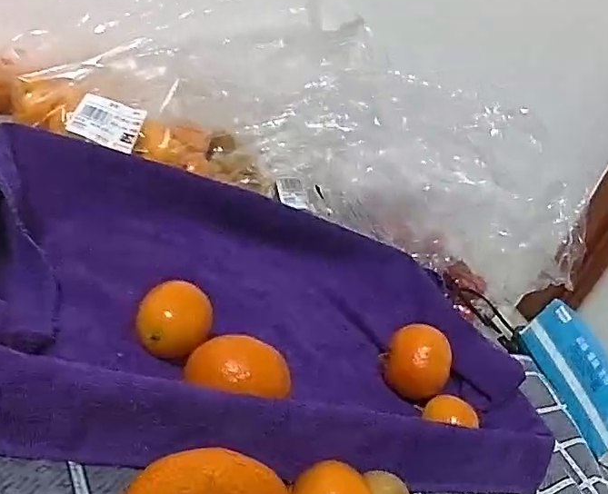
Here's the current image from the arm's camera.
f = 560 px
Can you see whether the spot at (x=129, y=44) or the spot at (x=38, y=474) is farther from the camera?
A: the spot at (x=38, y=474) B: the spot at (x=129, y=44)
B: the spot at (x=129, y=44)
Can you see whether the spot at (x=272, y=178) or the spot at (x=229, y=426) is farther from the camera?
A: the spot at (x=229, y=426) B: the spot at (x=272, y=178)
B: the spot at (x=272, y=178)
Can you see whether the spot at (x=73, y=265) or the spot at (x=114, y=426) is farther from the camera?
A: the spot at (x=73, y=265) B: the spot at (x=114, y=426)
A: the spot at (x=73, y=265)
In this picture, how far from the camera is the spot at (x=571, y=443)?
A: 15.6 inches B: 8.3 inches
A: 15.6 inches
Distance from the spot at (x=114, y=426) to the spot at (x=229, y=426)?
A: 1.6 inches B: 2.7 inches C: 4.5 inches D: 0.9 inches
A: 1.6 inches
